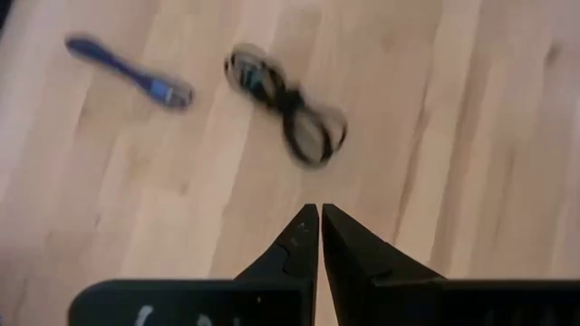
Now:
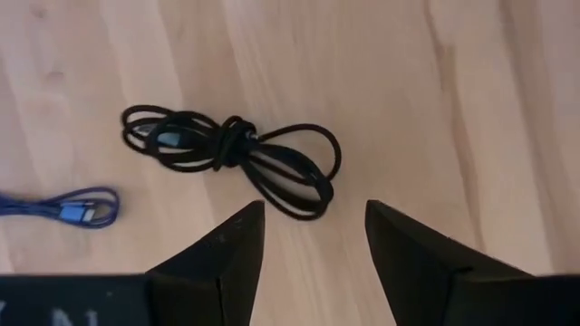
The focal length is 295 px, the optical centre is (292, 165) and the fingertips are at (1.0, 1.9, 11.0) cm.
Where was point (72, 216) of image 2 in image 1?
[158, 91]
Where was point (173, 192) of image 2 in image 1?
[229, 108]
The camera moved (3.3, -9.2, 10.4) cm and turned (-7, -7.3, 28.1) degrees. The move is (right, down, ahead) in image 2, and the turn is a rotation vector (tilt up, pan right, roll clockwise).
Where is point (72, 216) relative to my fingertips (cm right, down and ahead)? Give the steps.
Match in image 1: (158, 91)
Lens distortion: small
With the camera's turn undone = (158, 91) rotated by (7, 7.3, -28.1) degrees = (171, 120)
Disparity in x = 171 − 72 = 99 px
Pixels from centre = 171 − 292 = -121 px
Depth = (focal length × move right − pixels from centre × move ahead) / disparity = (295 × 3.3 − (-121) × 10.4) / 99 = (973.5 − (-1258.4)) / 99 = 2231.9 / 99 = 22.5 cm
Right of the camera ≈ -17.1 cm
Down from the camera ≈ 4.0 cm
From the fingertips = (right, down, depth) − fingertips = (-17.1, 4.0, 22.5) − (1.0, 1.9, 11.0) = (-18.1, 2.1, 11.5) cm
Is that point where the fingertips would close? no
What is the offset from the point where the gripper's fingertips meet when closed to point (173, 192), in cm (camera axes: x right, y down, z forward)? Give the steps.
Match in image 1: (229, 108)
Lens distortion: small
With the camera's turn undone = (229, 108) rotated by (7, 7.3, -28.1) degrees = (237, 101)
Disparity in y = 101 − 192 = -91 px
Pixels from centre = 101 − 165 = -64 px
Depth = (focal length × move down − pixels from centre × move ahead) / disparity = (295 × (-9.2) − (-64) × 10.4) / (-91) = (-2714 − (-665.6)) / (-91) = -2048.4 / (-91) = 22.5 cm
Right of the camera = (x − centre x) × depth / focal length = (173 − 292) × 22.5 / 295 = -9.1 cm
Down from the camera = (y − centre y) × depth / focal length = (192 − 165) × 22.5 / 295 = 2.1 cm
From the fingertips = (right, down, depth) − fingertips = (-9.1, 2.1, 22.5) − (1.0, 1.9, 11.0) = (-10.1, 0.2, 11.5) cm
Is that point where the fingertips would close? no
